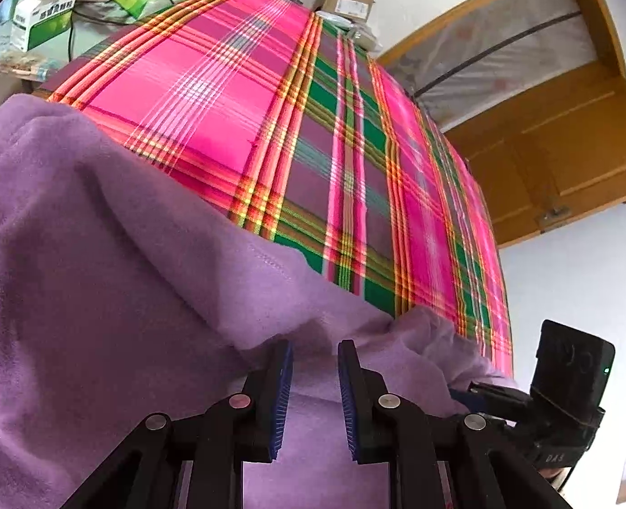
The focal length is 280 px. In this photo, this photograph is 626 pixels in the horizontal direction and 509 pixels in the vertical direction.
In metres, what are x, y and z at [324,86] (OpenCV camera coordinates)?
(0.012, -0.188, 0.270)

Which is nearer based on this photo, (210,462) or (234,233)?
(210,462)

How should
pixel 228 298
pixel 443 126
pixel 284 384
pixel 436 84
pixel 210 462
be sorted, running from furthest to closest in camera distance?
1. pixel 443 126
2. pixel 436 84
3. pixel 228 298
4. pixel 284 384
5. pixel 210 462

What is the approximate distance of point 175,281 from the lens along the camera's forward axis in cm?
10.7

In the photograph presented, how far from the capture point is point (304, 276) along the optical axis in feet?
0.49

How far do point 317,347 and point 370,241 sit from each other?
11.3cm

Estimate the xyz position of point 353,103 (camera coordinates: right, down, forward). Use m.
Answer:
(0.048, -0.183, 0.300)

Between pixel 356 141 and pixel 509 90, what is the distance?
6.379 ft

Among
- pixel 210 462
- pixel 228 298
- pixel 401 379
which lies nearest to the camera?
pixel 210 462

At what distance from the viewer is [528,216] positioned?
102.5 centimetres

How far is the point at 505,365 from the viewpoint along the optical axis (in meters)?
0.40

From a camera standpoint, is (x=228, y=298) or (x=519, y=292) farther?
(x=519, y=292)

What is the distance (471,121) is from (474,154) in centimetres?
34.6

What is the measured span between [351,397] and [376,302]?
0.419 feet

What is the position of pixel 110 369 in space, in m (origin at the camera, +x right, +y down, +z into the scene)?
(-0.082, 0.044, 0.083)

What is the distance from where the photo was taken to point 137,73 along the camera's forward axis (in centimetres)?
13.0

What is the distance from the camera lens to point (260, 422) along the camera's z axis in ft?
0.21

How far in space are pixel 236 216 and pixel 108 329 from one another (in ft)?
0.29

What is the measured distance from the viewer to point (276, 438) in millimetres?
64

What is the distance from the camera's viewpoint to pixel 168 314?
10.6 centimetres

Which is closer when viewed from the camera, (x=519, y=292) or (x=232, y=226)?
(x=232, y=226)

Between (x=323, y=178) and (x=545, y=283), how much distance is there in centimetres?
147.1

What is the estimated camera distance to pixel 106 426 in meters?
0.07
